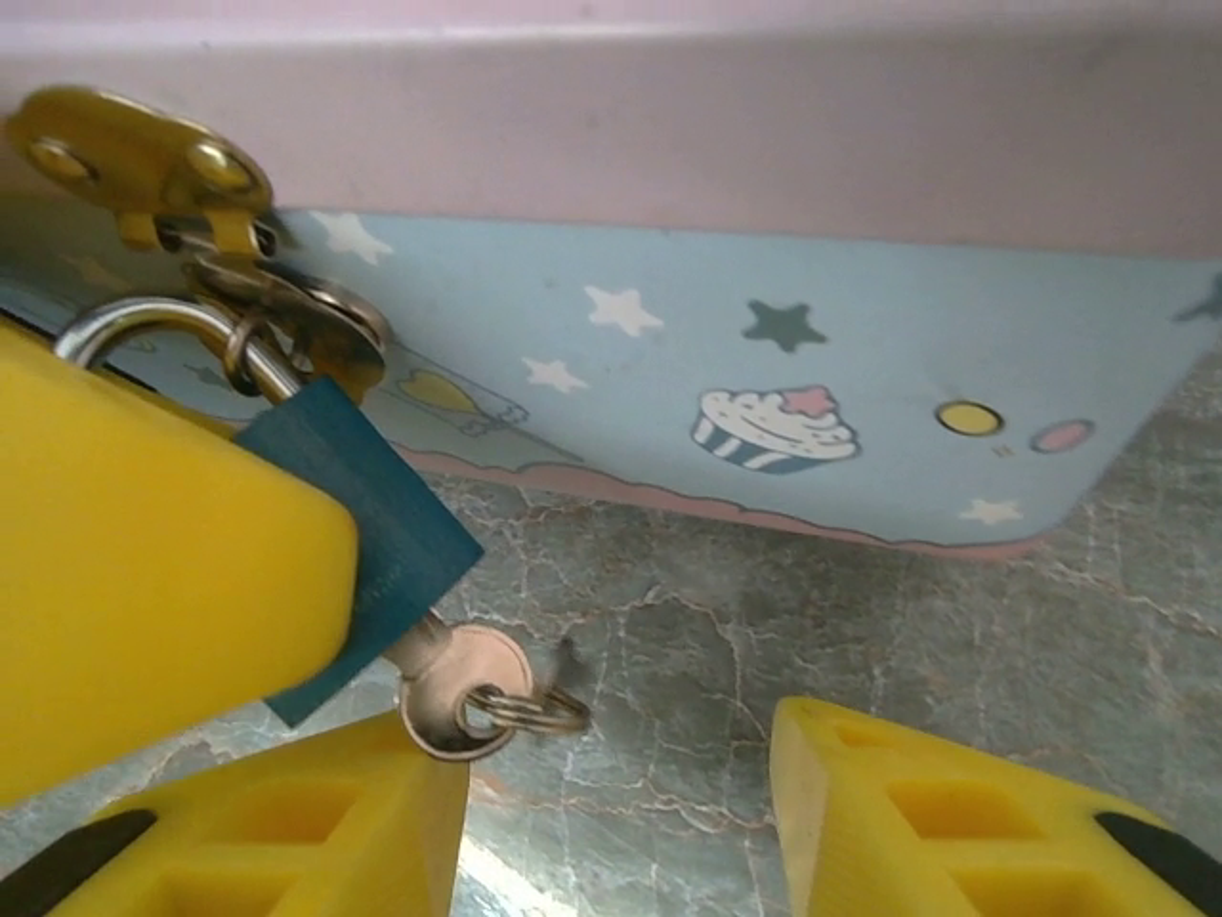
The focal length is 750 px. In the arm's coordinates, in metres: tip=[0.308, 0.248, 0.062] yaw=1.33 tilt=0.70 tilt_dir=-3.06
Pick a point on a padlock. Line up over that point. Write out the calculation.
Padlock: at (392, 545)
Spot straight below the gripper: (686, 694)
Error right in the picture ≈ -0.014 m
Error up in the picture ≈ 0.021 m
Picture right, in the arm's axes = (cos(yaw), sin(yaw)) = (cos(1.33), sin(1.33)) = (0.238, 0.971)
Picture up, in the arm's axes = (-sin(yaw), cos(yaw)) = (-0.971, 0.238)
Move = error right × picture right + error up × picture up = -0.014 × (0.238, 0.971) + 0.021 × (-0.971, 0.238) = (-0.024, -0.009) m
Target = tip + move = (0.308, 0.248) + (-0.024, -0.009) = (0.284, 0.239) m
Distance to move = √((-0.024)² + (-0.009)²) = 0.026 m
Already lined up (within 0.02 m)? 0.026 ≥ 0.02, so no
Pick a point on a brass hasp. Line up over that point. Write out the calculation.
Brass hasp: at (144, 163)
Spot straight below the gripper: (686, 694)
Error right in the picture ≈ -0.028 m
Error up in the picture ≈ 0.051 m
Picture right, in the arm's axes = (cos(yaw), sin(yaw)) = (cos(1.33), sin(1.33)) = (0.238, 0.971)
Picture up, in the arm's axes = (-sin(yaw), cos(yaw)) = (-0.971, 0.238)
Move = error right × picture right + error up × picture up = -0.028 × (0.238, 0.971) + 0.051 × (-0.971, 0.238) = (-0.056, -0.015) m
Target = tip + move = (0.308, 0.248) + (-0.056, -0.015) = (0.252, 0.233) m
Distance to move = √((-0.056)² + (-0.015)²) = 0.058 m
Already lined up (within 0.02 m)? 0.058 ≥ 0.02, so no
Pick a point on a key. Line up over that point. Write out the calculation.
Key: at (459, 698)
Spot straight below the gripper: (686, 694)
Error right in the picture ≈ -0.013 m
Error up in the picture ≈ 0.005 m
Picture right, in the arm's axes = (cos(yaw), sin(yaw)) = (cos(1.33), sin(1.33)) = (0.238, 0.971)
Picture up, in the arm's axes = (-sin(yaw), cos(yaw)) = (-0.971, 0.238)
Move = error right × picture right + error up × picture up = -0.013 × (0.238, 0.971) + 0.005 × (-0.971, 0.238) = (-0.008, -0.011) m
Target = tip + move = (0.308, 0.248) + (-0.008, -0.011) = (0.300, 0.237) m
Distance to move = √((-0.008)² + (-0.011)²) = 0.014 m
Already lined up (within 0.02 m)? 0.014 < 0.02, so yes
